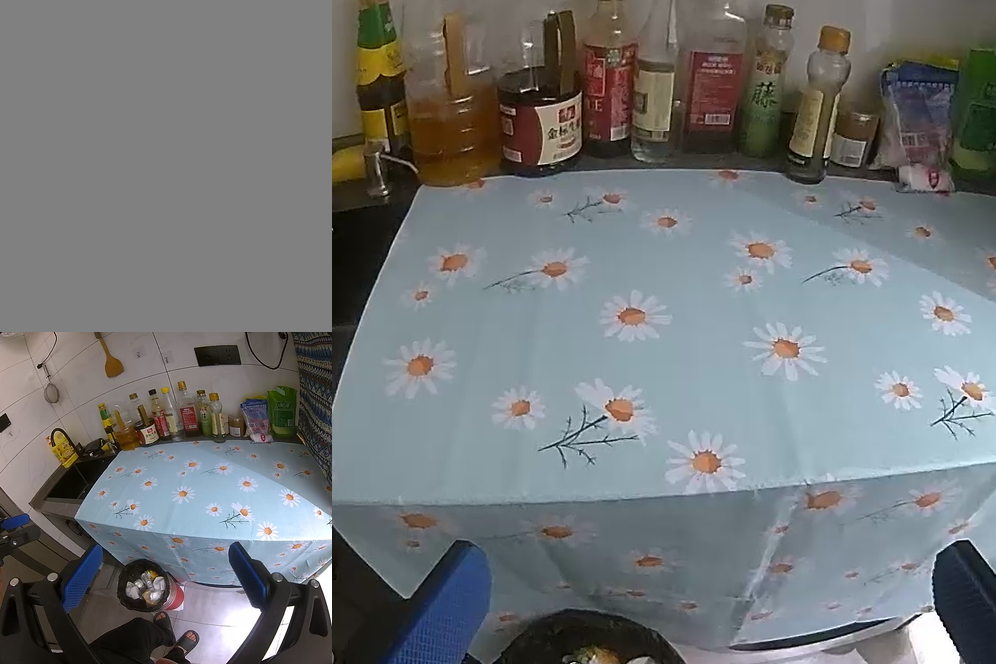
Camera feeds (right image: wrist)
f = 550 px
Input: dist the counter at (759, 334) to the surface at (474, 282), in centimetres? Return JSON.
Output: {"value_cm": 27.0}
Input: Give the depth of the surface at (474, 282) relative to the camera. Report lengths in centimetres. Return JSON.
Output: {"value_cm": 50.6}
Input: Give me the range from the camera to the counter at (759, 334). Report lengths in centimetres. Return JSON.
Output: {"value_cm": 46.9}
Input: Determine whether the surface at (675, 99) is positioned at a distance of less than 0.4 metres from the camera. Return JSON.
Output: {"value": false}
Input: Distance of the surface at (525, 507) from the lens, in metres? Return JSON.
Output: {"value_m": 0.359}
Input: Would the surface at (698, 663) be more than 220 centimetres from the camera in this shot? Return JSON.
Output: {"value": false}
